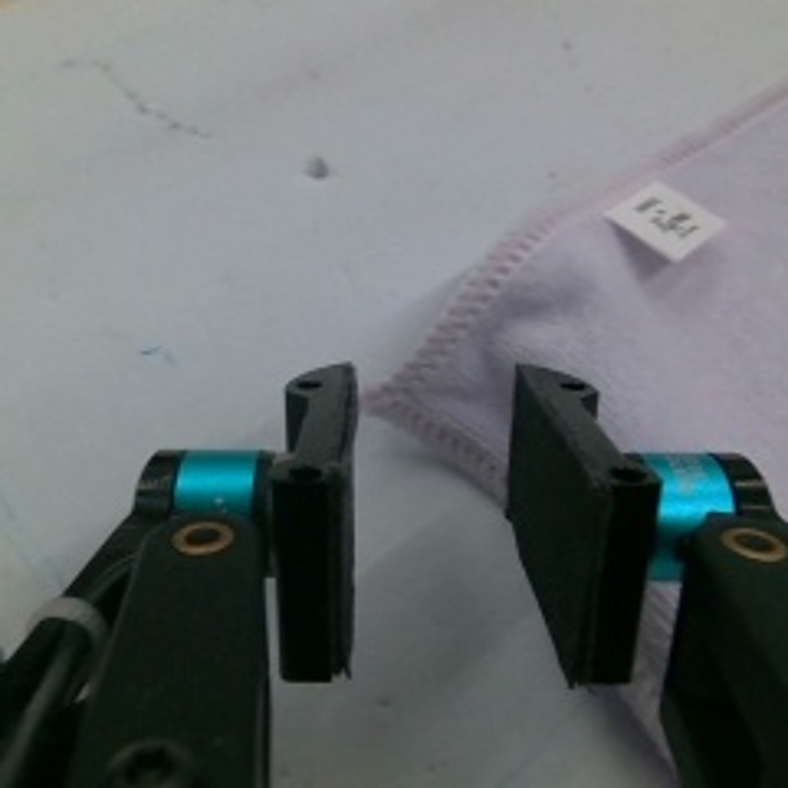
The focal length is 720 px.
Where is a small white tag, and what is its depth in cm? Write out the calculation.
Position in the image: (658, 215)
Endpoints: (632, 198), (701, 243)
Size in pixels = √((701 − 632)² + (243 − 198)²) = 82 px
True size ≈ 1.8 cm
Distance = focal length × true size ÷ size in pixels = 720 × 1.8 ÷ 82 = 15.8 cm
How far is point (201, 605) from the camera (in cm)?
6.1
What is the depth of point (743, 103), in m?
0.185
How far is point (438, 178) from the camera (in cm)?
16.2
